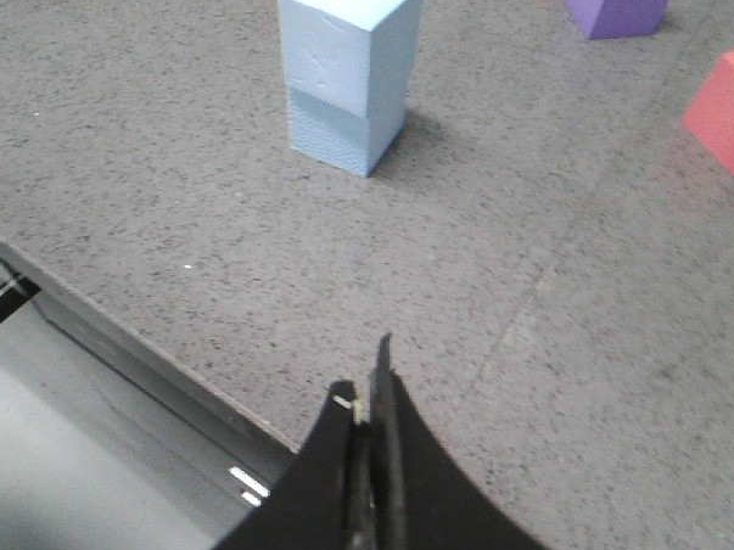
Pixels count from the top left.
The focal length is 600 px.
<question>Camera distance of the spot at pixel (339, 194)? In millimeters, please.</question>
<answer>The depth is 399 mm.</answer>
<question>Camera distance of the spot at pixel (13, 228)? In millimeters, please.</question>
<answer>The depth is 370 mm.</answer>
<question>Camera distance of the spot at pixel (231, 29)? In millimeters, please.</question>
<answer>The depth is 496 mm.</answer>
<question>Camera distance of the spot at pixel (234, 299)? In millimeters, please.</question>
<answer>The depth is 348 mm.</answer>
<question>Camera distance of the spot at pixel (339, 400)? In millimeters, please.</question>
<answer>The depth is 103 mm.</answer>
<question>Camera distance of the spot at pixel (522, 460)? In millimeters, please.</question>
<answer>The depth is 304 mm.</answer>
